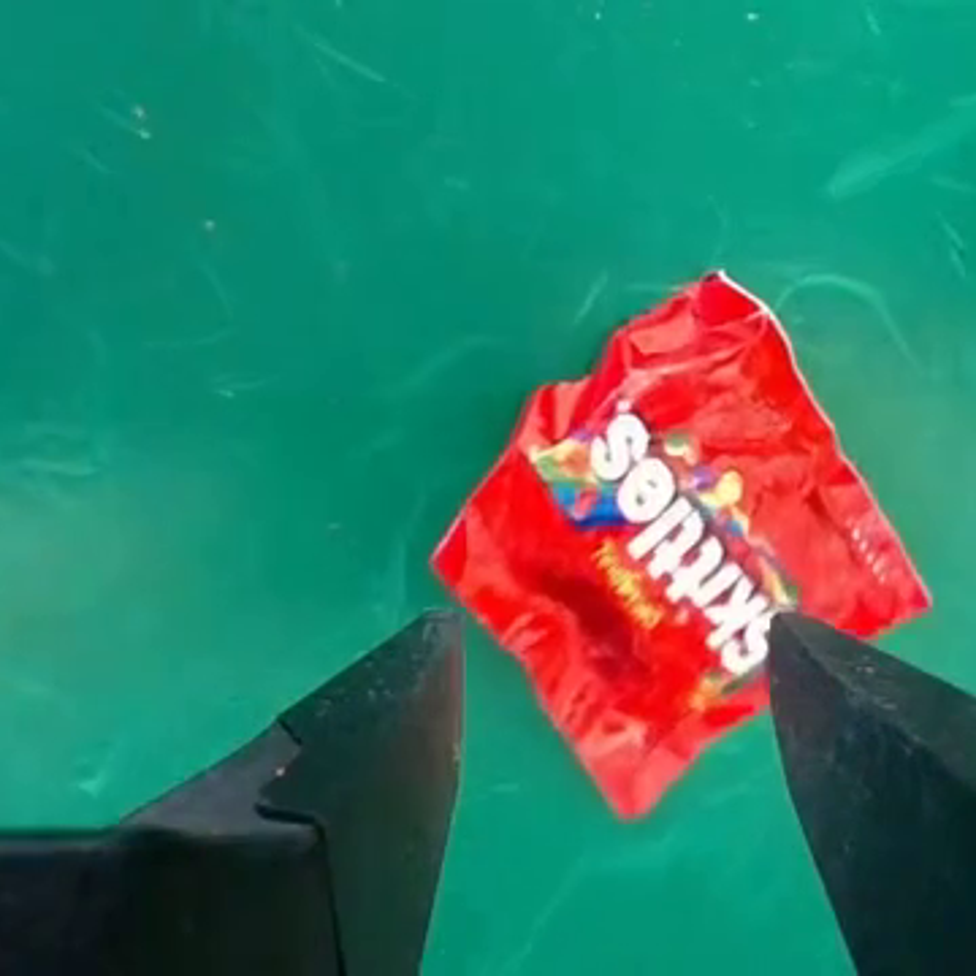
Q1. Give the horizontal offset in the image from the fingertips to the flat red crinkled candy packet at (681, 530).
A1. Around 15 millimetres right.

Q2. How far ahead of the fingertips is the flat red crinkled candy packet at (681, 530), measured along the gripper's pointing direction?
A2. 50 millimetres.

